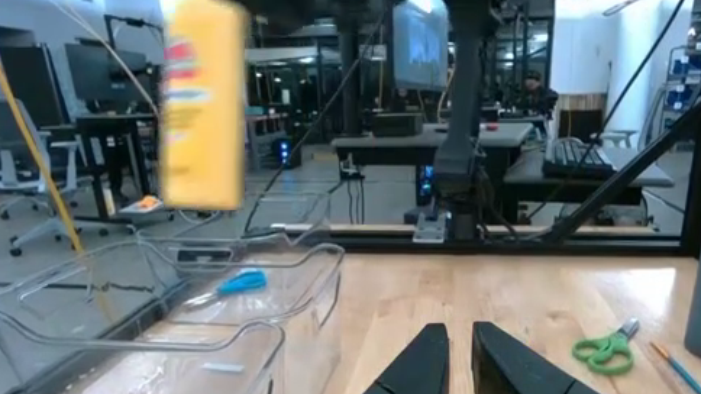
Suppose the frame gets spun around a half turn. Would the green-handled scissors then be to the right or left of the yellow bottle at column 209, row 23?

left

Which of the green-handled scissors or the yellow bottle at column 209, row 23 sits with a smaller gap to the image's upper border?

the yellow bottle

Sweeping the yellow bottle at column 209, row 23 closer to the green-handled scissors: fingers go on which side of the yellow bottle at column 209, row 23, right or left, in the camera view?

left

